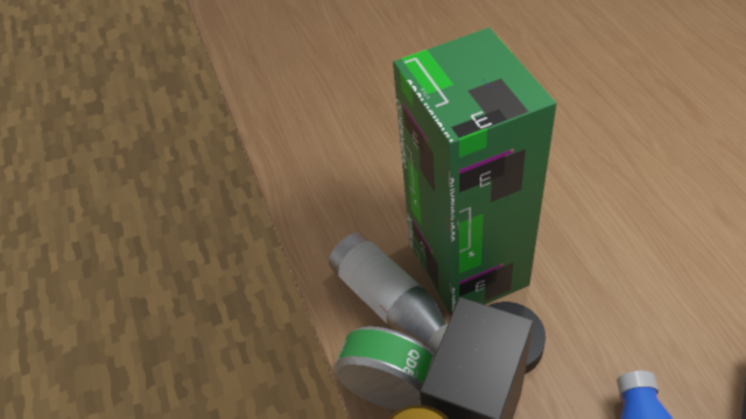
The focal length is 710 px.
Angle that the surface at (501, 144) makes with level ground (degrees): 90°
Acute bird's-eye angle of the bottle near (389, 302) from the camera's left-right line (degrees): 49°
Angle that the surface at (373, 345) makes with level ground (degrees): 11°
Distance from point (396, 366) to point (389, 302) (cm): 9 cm
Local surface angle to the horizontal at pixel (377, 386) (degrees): 90°
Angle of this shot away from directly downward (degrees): 38°
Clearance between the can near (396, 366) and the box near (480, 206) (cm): 7 cm
